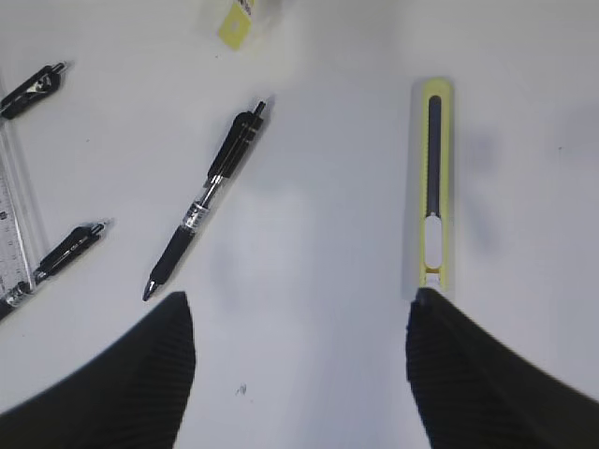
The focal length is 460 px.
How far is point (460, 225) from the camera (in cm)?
25.3
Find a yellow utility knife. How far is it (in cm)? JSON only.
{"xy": [435, 142], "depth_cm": 25.0}
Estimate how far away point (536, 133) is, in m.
0.243
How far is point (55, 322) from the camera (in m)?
0.325
